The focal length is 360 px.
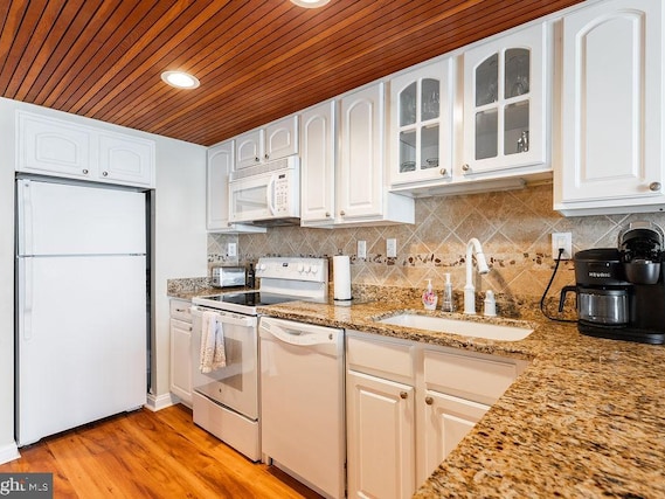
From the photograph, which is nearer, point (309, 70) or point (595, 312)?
point (595, 312)

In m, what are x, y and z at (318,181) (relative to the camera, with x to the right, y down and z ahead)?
(-0.08, -0.42, 2.25)

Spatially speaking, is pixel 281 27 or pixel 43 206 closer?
pixel 281 27

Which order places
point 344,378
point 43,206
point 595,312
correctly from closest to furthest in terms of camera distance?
point 595,312
point 344,378
point 43,206

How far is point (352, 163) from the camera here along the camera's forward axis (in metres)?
2.05

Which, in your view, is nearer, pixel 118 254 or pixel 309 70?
pixel 309 70

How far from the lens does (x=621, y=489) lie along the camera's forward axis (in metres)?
0.45

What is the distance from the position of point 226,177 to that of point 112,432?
2022 millimetres

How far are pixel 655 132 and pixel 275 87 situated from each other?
1749mm

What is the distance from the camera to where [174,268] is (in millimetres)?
3001

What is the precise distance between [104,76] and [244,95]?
0.72m

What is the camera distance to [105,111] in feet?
8.08

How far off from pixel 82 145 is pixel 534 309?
118 inches

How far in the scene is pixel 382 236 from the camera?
7.55 ft

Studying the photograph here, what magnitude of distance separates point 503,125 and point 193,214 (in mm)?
2525

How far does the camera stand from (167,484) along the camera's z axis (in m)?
1.96

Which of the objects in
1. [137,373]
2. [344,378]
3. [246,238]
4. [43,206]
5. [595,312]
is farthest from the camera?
[246,238]

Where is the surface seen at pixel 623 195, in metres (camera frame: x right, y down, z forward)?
(1.02, -0.19, 1.22)

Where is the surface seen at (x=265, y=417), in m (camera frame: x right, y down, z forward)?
(-0.37, 0.95, 2.03)

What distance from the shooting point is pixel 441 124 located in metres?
1.68

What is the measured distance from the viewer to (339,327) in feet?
5.54

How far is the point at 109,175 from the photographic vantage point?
265cm

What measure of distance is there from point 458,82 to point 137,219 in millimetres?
2433
